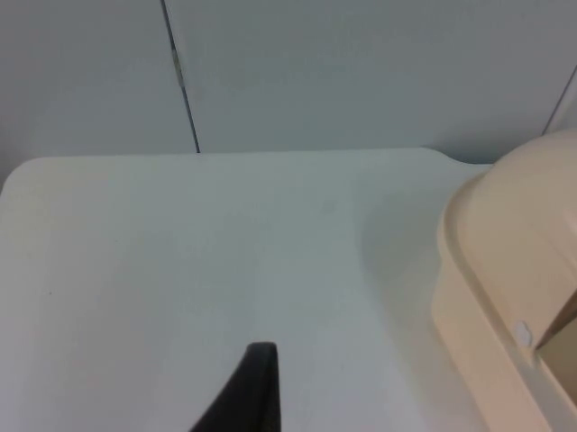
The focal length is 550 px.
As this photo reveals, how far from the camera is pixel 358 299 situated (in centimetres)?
53.7

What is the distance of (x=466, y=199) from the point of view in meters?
0.425

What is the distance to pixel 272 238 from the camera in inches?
22.89

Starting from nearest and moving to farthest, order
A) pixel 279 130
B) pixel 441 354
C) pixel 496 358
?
pixel 496 358, pixel 441 354, pixel 279 130

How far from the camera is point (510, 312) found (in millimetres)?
370

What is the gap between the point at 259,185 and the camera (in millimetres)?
625

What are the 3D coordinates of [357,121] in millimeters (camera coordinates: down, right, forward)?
(-117, 73, 619)

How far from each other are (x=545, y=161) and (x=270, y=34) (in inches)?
11.12

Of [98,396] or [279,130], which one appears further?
[279,130]

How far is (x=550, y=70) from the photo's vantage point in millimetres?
571

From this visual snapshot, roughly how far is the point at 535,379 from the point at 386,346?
16.7 cm

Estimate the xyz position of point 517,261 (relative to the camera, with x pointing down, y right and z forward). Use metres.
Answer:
(0.023, 0.146, 0.361)

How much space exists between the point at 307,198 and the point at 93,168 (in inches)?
9.85

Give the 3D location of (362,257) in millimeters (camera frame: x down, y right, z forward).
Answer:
(33, 73, 566)

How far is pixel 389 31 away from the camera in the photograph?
0.523 metres

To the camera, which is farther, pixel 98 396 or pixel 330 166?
pixel 330 166

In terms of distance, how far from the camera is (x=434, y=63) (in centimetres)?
55.7

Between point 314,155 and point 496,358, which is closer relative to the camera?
point 496,358

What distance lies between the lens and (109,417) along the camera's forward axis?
471 millimetres

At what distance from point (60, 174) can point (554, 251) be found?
0.524 metres

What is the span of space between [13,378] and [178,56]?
331mm

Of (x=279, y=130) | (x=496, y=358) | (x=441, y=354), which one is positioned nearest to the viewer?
(x=496, y=358)

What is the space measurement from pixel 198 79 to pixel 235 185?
125 mm
